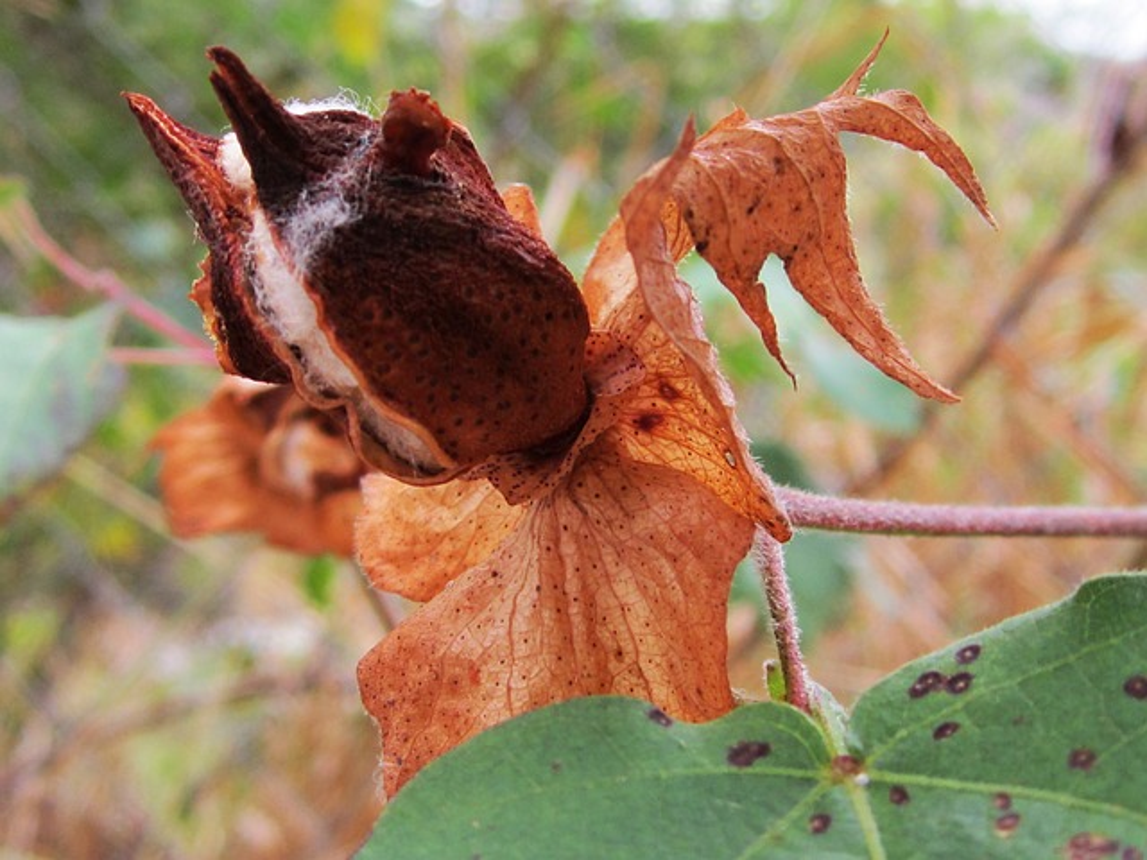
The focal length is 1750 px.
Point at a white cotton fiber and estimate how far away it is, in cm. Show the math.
Pixel: (294, 296)
Edges: (233, 135), (416, 468)
Span in pixels = √((416 − 233)² + (468 − 135)²) = 380 px
Physical span ≈ 2.4 cm
Depth = focal length × physical span ÷ span in pixels = 1750 × 2.4 ÷ 380 = 11.1 cm
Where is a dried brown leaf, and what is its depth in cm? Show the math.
Pixel: (567, 613)
Edges: (377, 717), (750, 520)
Span in pixels = √((750 − 377)² + (717 − 520)²) = 422 px
Physical span ≈ 3.0 cm
Depth = focal length × physical span ÷ span in pixels = 1750 × 3.0 ÷ 422 = 12.4 cm
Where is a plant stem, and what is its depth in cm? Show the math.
Pixel: (782, 619)
Edges: (762, 529), (805, 712)
Span in pixels = √((805 − 762)² + (712 − 529)²) = 188 px
Physical span ≈ 1.3 cm
Depth = focal length × physical span ÷ span in pixels = 1750 × 1.3 ÷ 188 = 12.1 cm
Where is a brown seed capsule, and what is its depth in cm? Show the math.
Pixel: (379, 275)
Edges: (131, 95), (561, 436)
Span in pixels = √((561 − 131)² + (436 − 95)²) = 549 px
Physical span ≈ 3.6 cm
Depth = focal length × physical span ÷ span in pixels = 1750 × 3.6 ÷ 549 = 11.5 cm
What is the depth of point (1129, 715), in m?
0.11
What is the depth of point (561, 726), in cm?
11.0
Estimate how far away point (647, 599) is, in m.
0.12
